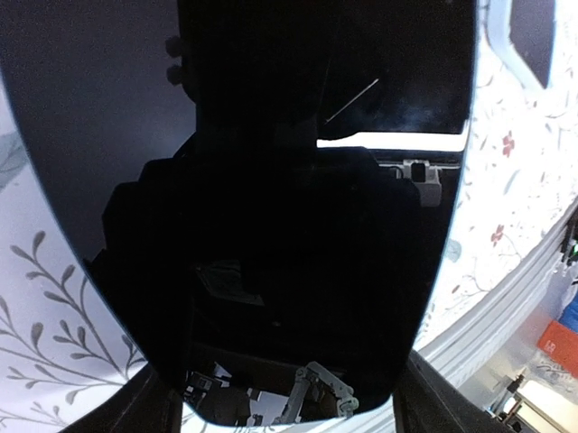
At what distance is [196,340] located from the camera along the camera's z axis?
84mm

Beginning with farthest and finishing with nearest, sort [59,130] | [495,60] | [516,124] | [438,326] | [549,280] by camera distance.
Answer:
[549,280] → [438,326] → [516,124] → [495,60] → [59,130]

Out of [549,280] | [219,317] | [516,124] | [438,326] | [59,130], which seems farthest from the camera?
[549,280]

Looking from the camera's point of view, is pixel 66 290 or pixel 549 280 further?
pixel 549 280

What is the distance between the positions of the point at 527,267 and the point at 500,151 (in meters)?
0.17

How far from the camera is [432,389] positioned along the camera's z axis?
6.5 centimetres

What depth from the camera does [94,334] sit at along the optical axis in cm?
8.4

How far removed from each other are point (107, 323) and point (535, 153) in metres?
0.26

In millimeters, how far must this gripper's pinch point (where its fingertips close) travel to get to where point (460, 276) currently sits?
130

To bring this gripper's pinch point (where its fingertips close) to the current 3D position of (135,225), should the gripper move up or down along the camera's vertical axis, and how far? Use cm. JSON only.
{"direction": "up", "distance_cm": 4.8}

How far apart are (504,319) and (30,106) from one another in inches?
14.95

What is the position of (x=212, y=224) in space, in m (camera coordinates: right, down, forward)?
(-0.018, 0.003, 0.073)

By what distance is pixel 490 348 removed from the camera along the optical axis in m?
0.27

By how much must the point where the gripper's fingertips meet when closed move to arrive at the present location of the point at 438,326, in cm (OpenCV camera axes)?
(10.1, 2.4, 8.5)

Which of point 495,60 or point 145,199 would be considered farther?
point 495,60

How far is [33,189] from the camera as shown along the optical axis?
64 millimetres

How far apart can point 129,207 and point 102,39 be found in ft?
0.13

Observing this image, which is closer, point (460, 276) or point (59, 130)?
point (59, 130)

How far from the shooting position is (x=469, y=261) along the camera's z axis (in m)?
0.17

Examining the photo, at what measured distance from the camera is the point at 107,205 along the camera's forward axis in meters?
0.07

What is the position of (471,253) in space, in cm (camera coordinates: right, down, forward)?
(11.4, 2.6, 16.5)

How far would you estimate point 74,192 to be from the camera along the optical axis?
0.209ft

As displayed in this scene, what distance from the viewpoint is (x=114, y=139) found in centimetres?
6.1

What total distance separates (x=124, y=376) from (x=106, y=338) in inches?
0.82

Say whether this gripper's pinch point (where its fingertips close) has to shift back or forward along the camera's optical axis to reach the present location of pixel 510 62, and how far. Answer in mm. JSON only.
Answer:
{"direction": "forward", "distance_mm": 24}

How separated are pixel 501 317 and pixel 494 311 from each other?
3.4cm

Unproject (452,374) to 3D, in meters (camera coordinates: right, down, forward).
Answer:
(0.158, 0.155, 0.236)
